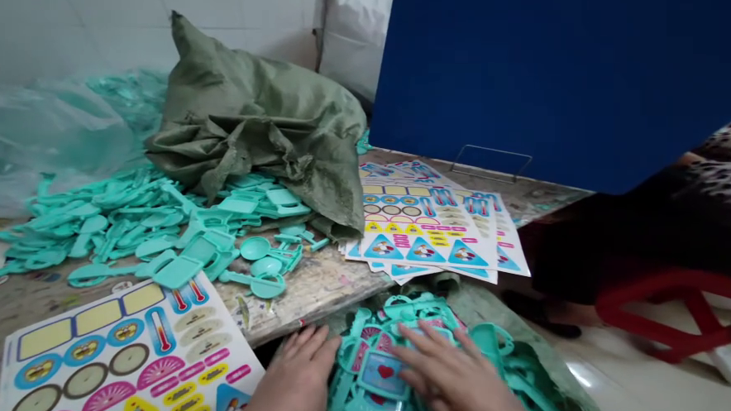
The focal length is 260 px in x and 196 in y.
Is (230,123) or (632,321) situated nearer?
(230,123)

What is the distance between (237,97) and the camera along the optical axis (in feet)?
2.001

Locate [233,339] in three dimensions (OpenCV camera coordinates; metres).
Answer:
(-0.152, 0.206, 0.274)

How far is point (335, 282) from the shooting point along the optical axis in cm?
36.9

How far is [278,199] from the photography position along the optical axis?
0.442 meters

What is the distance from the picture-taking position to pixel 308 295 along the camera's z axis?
0.345 metres

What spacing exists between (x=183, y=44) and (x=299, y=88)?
1.065ft

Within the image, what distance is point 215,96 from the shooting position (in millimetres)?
580

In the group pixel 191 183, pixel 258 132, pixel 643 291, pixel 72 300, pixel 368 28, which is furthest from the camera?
pixel 643 291

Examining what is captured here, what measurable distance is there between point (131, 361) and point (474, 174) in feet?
2.513

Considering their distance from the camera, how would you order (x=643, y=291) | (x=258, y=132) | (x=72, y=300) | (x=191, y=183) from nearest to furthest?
(x=72, y=300) → (x=191, y=183) → (x=258, y=132) → (x=643, y=291)

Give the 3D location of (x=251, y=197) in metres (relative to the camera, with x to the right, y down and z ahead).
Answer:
(-0.204, -0.019, 0.436)

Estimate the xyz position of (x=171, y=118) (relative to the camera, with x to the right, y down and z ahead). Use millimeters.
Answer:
(-432, -256, 519)

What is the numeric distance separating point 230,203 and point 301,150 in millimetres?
337

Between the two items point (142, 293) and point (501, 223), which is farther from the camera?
point (501, 223)

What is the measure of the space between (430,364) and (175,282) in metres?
0.322

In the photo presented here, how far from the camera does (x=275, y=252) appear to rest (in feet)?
1.248

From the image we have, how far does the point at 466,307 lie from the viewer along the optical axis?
0.407 meters

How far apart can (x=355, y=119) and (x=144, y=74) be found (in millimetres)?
618

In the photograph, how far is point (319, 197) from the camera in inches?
18.57

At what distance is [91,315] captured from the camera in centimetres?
26.7

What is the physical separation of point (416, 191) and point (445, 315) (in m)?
0.321

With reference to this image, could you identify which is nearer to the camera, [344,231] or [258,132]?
[344,231]
